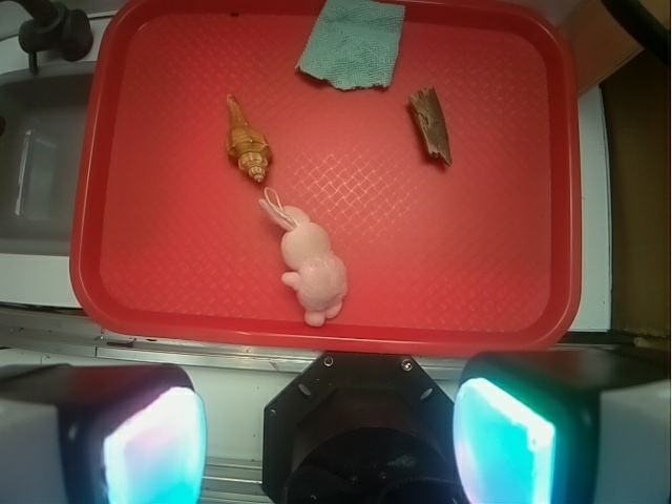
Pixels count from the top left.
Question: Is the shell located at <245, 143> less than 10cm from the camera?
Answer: no

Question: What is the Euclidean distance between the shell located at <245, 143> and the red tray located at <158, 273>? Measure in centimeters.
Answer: roughly 12.6cm

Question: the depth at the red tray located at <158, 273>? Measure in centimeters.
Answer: The camera is 27.8cm from the red tray located at <158, 273>.

